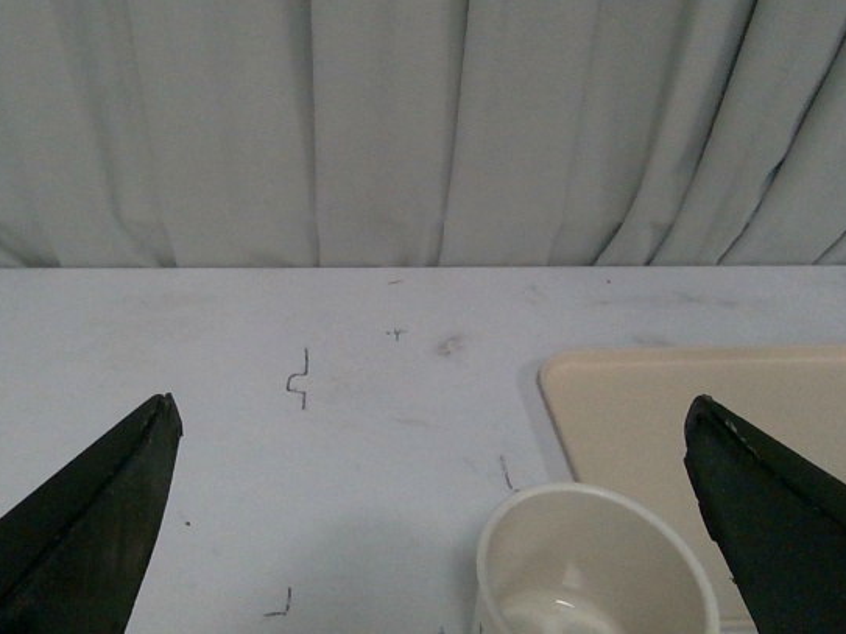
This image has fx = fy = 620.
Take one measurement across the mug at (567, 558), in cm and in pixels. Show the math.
Physical size ≈ 9.3 cm
Endpoints: (477, 558), (695, 558)
Size in the image = 695 - 477 = 218 px
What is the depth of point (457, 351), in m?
0.52
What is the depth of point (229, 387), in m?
0.48
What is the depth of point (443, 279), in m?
0.61
